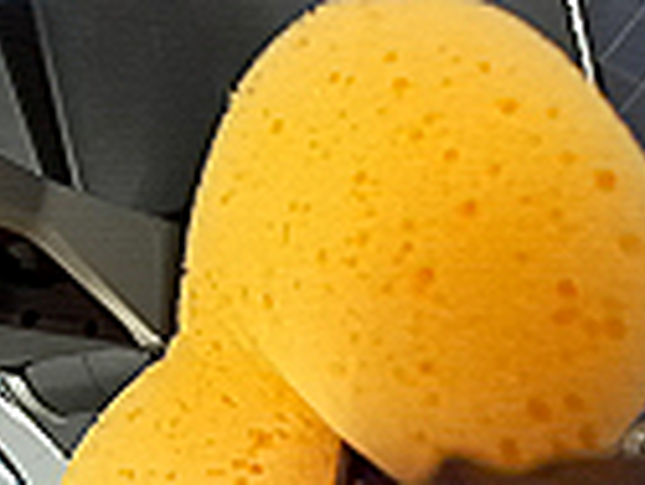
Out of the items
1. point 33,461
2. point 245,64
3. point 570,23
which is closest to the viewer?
point 570,23

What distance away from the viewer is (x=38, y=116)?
403 mm

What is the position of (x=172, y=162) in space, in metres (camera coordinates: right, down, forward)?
(-0.129, -0.069, 0.386)

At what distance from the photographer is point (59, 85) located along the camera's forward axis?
0.415 m

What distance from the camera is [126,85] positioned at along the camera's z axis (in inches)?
15.31

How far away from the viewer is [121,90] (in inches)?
15.44

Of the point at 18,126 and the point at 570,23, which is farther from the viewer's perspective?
the point at 18,126

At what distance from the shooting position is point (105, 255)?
25.0 centimetres

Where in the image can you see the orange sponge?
[436,245]

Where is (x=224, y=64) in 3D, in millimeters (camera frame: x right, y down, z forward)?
(-76, -137, 346)

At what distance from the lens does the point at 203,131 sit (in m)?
0.367

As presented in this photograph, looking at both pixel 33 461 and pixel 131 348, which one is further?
pixel 33 461

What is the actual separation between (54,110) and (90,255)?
248 millimetres

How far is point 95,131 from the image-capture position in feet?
1.340

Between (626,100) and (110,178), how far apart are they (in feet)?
1.786

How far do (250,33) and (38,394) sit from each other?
31.4 cm

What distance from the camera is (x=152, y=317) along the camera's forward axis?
26.3 centimetres

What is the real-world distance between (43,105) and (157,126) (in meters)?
0.119
